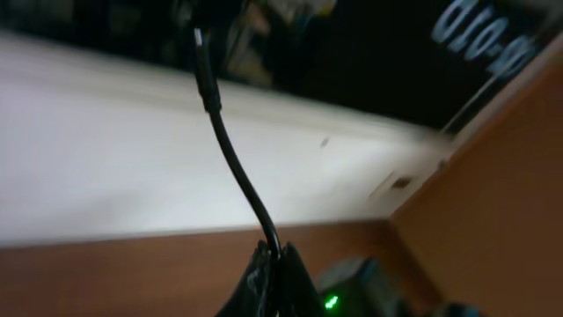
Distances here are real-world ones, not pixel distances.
Between point [493, 226] and point [78, 224], the distance is 42.6 inches.
In this image, the depth of point [318, 111] is roughly 25.2 inches.
Relative to the camera, point [37, 232] sits at a depth of 21.1 inches.
Point [493, 242] has a depth from the camera of 33.3 inches.
distance from point [318, 111] to point [37, 232] is roughly 24.0 inches
The vector from point [79, 114] to point [493, 242] has a length of 42.2 inches.
